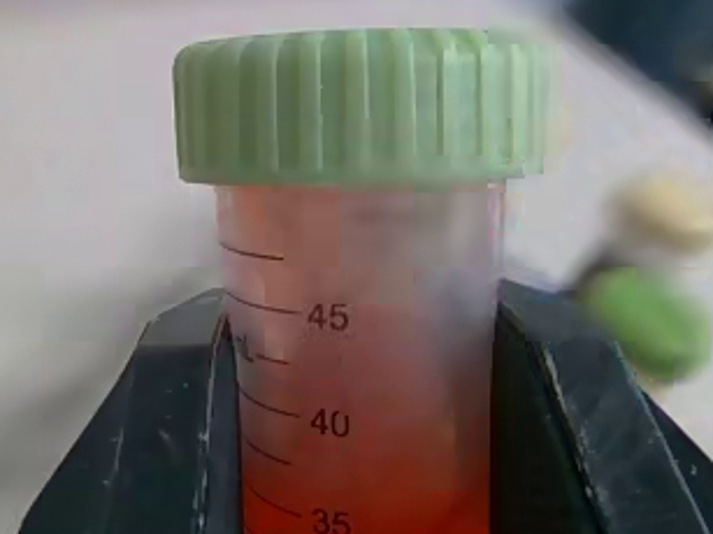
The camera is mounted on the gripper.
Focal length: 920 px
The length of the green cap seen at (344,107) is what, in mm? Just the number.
33
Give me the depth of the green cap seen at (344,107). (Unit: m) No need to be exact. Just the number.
0.07
